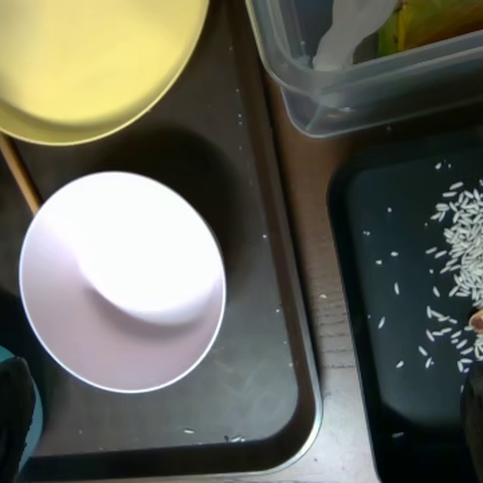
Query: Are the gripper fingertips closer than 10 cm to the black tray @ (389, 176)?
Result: No
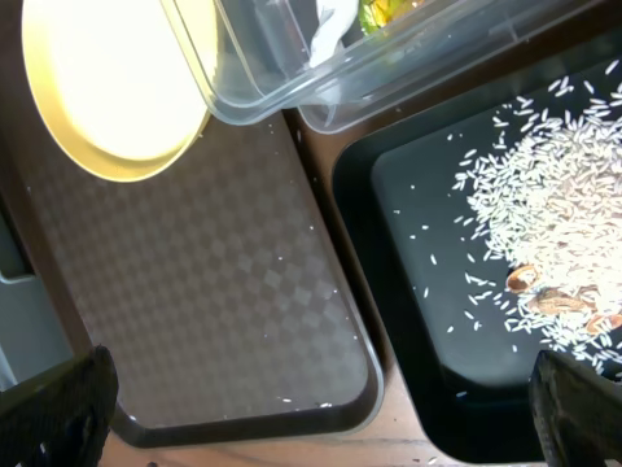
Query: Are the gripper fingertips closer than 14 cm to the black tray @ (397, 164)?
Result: No
